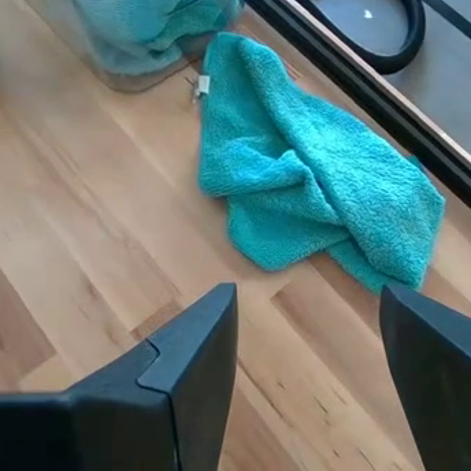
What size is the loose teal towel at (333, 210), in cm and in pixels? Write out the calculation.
Physical size ≈ 23.2 cm
Edge pixels: (201, 109), (423, 278)
Apparent size = √((423 − 201)² + (278 − 109)²) = 279 px
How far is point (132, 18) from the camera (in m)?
0.332
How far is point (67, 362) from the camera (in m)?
0.297
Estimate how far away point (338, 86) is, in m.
0.421
